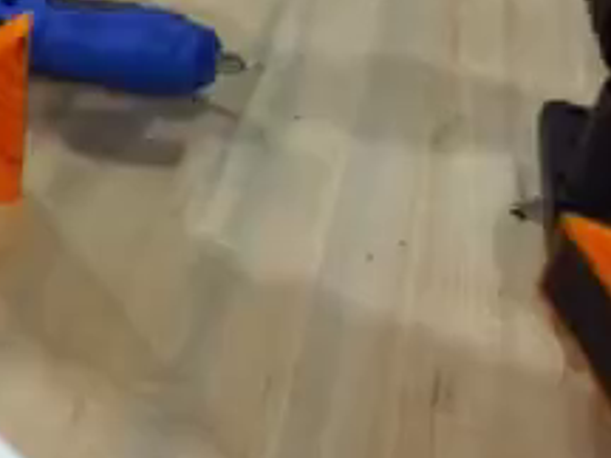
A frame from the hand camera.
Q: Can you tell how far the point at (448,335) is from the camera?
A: about 45cm
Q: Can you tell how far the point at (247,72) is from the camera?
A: about 60cm
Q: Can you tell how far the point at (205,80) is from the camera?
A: about 55cm
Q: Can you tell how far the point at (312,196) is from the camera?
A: about 52cm
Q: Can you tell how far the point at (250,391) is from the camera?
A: about 40cm
